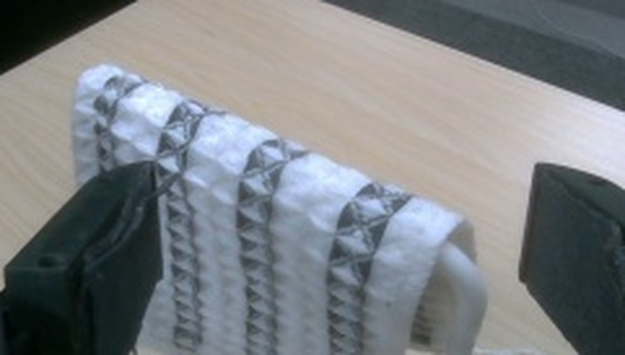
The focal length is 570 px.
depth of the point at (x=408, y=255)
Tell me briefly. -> Somewhere near 14.3 cm.
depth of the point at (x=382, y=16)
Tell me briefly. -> Somewhere near 164.0 cm.
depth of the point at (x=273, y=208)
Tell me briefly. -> Somewhere near 16.2 cm.
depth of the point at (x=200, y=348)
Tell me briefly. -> Somewhere near 24.5 cm.
